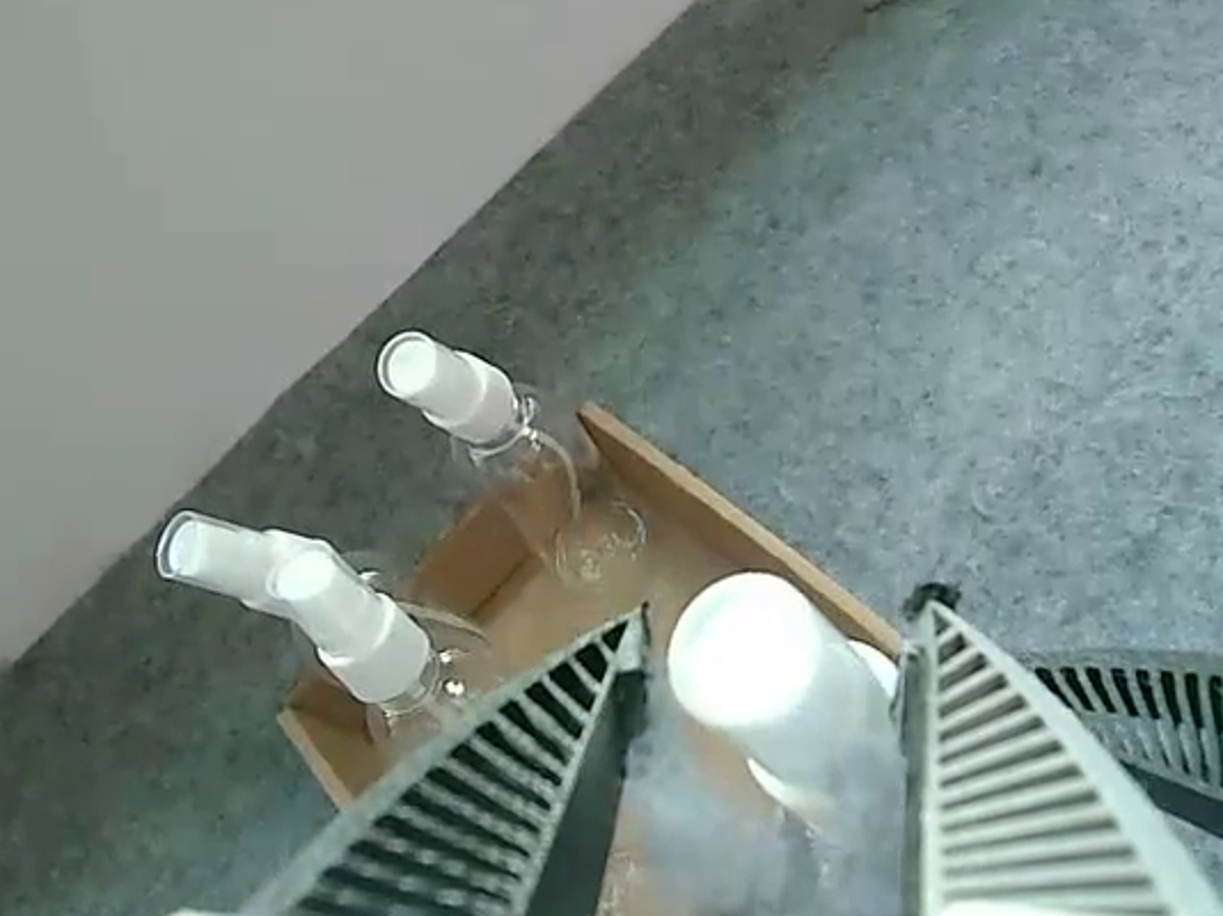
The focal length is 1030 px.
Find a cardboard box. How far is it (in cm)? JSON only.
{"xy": [477, 573], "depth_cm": 38.5}
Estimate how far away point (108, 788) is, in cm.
40.6
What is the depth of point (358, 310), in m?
0.489
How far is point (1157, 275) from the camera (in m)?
0.376
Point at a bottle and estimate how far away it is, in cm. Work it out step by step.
Pixel: (527, 447)
Endpoints: (484, 485), (567, 409)
Apparent span = sqrt((567 - 484)**2 + (485 - 409)**2) = 113 px
True span ~ 3.5 cm
Distance = focal length * true span / apparent span = 1030 * 3.5 / 113 = 31.9 cm
